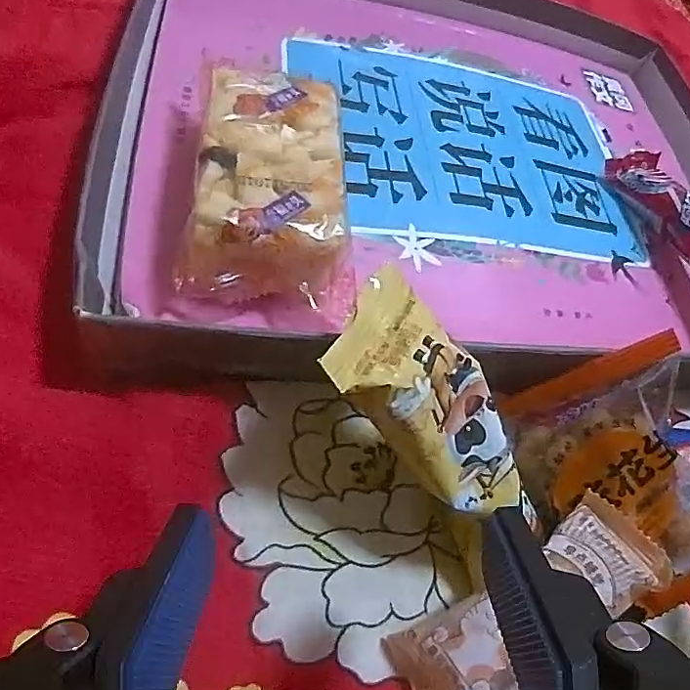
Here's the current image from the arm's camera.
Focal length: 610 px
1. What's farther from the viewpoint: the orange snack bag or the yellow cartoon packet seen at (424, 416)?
the orange snack bag
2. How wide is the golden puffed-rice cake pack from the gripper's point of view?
0.046 meters
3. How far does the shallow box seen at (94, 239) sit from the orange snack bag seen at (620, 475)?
0.169 meters
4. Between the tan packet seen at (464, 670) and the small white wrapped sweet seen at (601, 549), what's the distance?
0.050 meters
